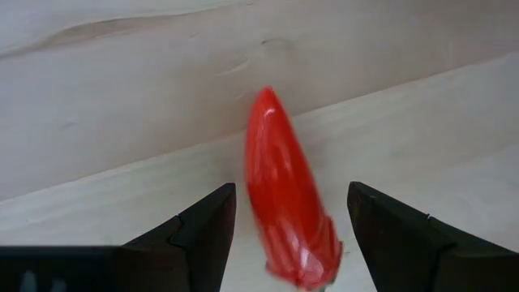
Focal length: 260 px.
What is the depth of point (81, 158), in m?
0.096
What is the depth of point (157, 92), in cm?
9.7
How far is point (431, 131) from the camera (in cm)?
12.5
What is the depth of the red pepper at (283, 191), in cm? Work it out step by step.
Actual size ~ 2.4 cm
Endpoints: (252, 205), (313, 179)
Apparent size = sqrt((313 - 252)**2 + (205 - 179)**2) = 66 px
Depth = focal length * actual size / apparent size = 260 * 2.4 / 66 = 9.5 cm
